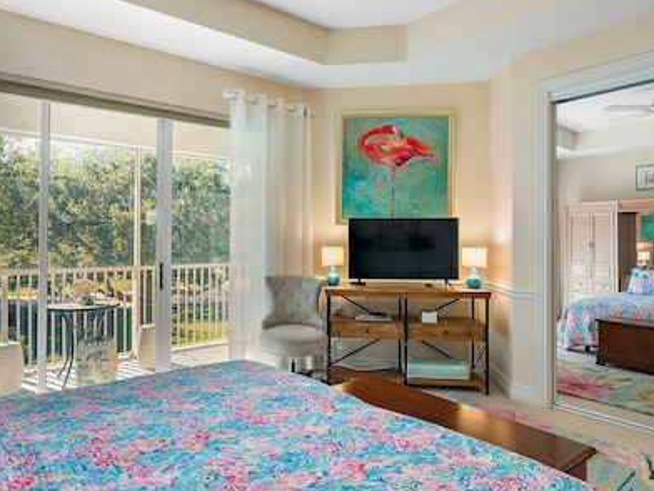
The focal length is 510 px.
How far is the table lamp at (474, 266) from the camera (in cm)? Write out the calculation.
Opposite edges: (474, 246), (474, 289)
Real span ≈ 35.5 cm
Span in the image = 289 - 246 = 43 px
Depth = focal length × real span / span in the image = 510 × 35.5 / 43 = 421.0 cm
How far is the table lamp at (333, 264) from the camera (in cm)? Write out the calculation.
Opposite edges: (332, 244), (332, 285)
Real span ≈ 36.0 cm
Span in the image = 285 - 244 = 41 px
Depth = focal length × real span / span in the image = 510 × 36.0 / 41 = 447.8 cm
